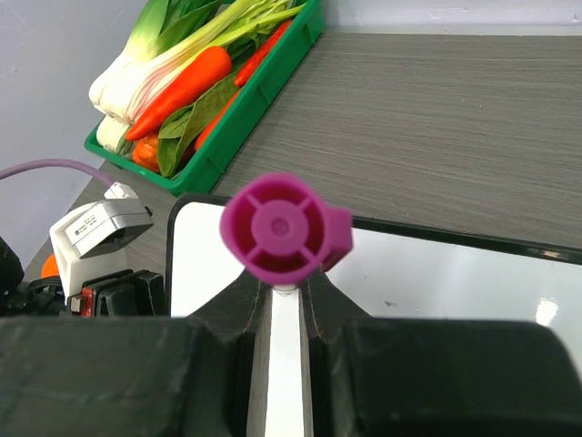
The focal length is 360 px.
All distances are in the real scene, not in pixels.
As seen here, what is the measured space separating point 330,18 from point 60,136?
49.5 centimetres

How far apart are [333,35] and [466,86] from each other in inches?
8.87

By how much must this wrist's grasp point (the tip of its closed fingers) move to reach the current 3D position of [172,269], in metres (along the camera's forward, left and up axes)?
(0.093, 0.079, -0.017)

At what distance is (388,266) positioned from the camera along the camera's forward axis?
16.8 centimetres

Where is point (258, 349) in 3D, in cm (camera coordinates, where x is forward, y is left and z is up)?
(7.5, 0.7, -2.7)

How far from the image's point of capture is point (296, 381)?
0.665 feet

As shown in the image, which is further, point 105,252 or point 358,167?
point 358,167

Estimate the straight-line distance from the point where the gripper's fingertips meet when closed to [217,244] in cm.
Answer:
8.3

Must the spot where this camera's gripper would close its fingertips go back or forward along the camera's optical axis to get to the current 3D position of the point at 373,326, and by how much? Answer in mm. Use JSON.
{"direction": "back", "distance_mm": 115}

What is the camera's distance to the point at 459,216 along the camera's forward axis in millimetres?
345

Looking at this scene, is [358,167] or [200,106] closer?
[358,167]

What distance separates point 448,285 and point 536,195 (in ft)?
0.784

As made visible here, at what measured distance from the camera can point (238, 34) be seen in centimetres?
49.1

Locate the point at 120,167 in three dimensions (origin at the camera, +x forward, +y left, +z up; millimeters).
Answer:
(562, 273, 80)

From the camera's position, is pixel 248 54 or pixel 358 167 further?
pixel 248 54

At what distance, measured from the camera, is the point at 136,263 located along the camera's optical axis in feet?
1.558

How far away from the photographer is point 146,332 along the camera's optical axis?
0.033 metres

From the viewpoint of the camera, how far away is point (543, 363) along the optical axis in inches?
1.26

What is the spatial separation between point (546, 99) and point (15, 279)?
1.660ft

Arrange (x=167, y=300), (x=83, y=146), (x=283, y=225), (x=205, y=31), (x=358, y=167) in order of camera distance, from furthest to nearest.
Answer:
(x=83, y=146)
(x=205, y=31)
(x=358, y=167)
(x=167, y=300)
(x=283, y=225)

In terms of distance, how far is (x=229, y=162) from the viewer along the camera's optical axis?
48.7 cm

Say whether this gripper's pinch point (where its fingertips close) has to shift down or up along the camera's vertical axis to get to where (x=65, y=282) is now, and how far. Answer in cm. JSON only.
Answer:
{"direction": "down", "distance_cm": 2.4}

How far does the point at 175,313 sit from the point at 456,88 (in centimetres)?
38.6

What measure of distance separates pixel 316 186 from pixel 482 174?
0.177 m

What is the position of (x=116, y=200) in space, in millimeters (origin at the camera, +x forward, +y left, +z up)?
(241, 119, 12)

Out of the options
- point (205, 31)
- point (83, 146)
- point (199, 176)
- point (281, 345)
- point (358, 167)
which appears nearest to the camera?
point (281, 345)

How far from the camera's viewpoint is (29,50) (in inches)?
21.18
